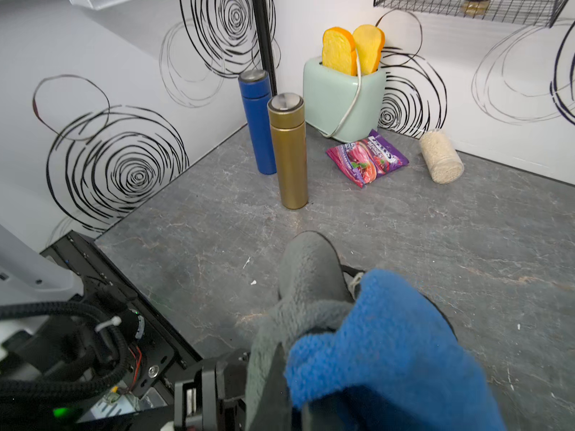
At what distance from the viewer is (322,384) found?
0.215 ft

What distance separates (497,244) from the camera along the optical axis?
1.493ft

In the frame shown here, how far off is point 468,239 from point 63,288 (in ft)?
2.095

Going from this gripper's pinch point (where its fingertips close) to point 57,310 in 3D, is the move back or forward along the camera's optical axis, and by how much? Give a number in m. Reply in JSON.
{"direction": "forward", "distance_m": 0.092}

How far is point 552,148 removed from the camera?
0.533 m

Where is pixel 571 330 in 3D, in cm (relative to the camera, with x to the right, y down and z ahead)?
(43.9, 16.5, 35.9)

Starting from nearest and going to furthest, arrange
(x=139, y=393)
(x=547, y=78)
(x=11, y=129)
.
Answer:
(x=139, y=393)
(x=11, y=129)
(x=547, y=78)

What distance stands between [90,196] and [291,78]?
0.681 m

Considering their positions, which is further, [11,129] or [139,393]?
[11,129]

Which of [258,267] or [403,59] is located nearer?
[258,267]

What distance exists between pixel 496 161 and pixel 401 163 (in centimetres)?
26.2

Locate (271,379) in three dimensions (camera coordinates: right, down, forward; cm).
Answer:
(-0.5, 4.6, 7.2)

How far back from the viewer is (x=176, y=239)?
53.7cm

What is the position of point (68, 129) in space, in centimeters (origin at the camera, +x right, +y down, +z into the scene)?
(-44.4, -16.4, 50.3)

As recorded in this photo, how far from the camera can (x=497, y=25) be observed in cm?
47.4

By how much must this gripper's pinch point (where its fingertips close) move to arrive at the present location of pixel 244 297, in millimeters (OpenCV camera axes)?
(-82, 88, 347)

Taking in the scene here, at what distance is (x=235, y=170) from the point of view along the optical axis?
0.658 metres

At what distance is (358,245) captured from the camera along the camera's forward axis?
0.484 meters

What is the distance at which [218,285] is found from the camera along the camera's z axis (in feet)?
1.515

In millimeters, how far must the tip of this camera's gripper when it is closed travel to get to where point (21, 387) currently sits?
181

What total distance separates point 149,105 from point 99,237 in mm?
317

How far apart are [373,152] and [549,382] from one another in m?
0.477

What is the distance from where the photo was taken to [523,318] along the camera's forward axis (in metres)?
0.374

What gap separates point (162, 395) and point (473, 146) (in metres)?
0.847

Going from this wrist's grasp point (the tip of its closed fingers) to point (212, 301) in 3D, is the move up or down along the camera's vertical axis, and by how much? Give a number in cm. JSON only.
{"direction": "down", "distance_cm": 9.6}

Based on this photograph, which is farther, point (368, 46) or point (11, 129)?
point (368, 46)

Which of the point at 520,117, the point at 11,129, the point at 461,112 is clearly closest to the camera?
the point at 11,129
